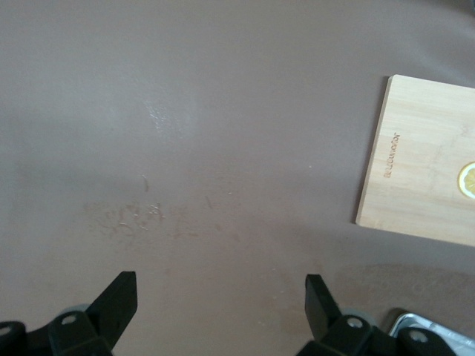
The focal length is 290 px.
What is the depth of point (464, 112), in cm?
44.2
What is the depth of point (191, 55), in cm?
45.4
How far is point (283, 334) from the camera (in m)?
0.502
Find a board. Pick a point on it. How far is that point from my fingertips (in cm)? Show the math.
Where the fingertips would meet: at (221, 289), depth ~ 16.4 cm
Board: at (423, 179), depth ~ 45.2 cm
Ahead = object depth - fingertip depth = 45.2 - 16.4 = 28.8 cm
Right of the fingertips ~ 30.1 cm
Down from the fingertips ~ -6.6 cm
Distance = sqrt(ahead**2 + right**2 + down**2) = sqrt(28.8**2 + 30.1**2 + (-6.6)**2) = 42.2 cm
